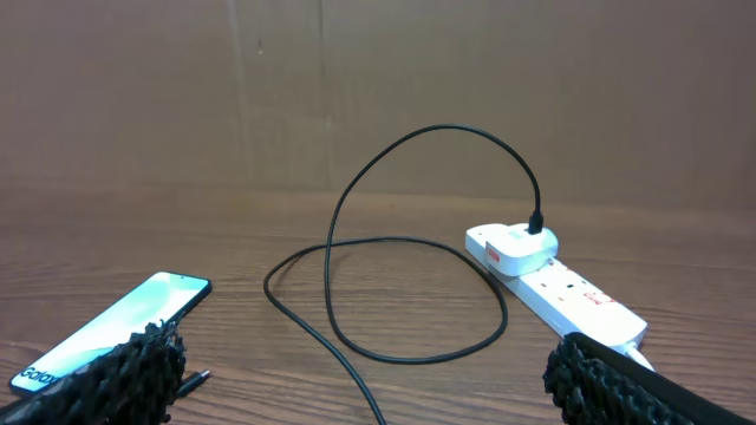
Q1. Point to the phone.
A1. column 112, row 328

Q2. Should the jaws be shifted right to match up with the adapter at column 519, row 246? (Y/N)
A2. Y

